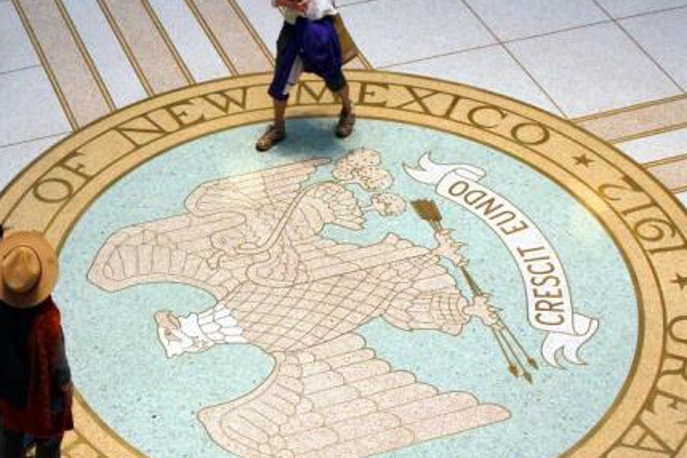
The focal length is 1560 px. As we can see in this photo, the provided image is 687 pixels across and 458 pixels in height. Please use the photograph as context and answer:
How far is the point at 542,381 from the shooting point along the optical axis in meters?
6.58

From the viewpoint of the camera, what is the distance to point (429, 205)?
742cm

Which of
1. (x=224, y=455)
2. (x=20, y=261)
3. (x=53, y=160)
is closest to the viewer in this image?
(x=20, y=261)

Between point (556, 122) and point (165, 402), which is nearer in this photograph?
point (165, 402)

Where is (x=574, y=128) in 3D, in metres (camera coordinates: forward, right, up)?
(7.95, 1.15, 0.51)

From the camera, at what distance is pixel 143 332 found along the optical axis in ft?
22.0

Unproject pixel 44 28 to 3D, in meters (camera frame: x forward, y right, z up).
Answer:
(8.56, -1.67, 1.12)

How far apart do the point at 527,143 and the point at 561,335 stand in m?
1.36

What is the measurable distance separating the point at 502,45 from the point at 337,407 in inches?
112

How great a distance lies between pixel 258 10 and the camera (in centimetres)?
871

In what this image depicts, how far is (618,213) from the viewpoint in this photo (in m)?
7.43

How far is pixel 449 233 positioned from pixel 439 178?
41 centimetres

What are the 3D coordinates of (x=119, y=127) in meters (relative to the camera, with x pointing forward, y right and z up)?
(7.82, -1.13, 0.51)

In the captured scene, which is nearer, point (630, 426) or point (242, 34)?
point (630, 426)

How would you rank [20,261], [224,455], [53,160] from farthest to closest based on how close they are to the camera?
[53,160], [224,455], [20,261]

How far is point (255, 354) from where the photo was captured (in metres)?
6.62

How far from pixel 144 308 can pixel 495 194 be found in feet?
5.91

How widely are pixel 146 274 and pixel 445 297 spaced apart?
1.33 m

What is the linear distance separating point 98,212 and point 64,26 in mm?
1706

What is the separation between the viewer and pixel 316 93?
318 inches

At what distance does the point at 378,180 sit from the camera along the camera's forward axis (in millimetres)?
7564

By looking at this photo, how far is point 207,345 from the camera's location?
21.8ft
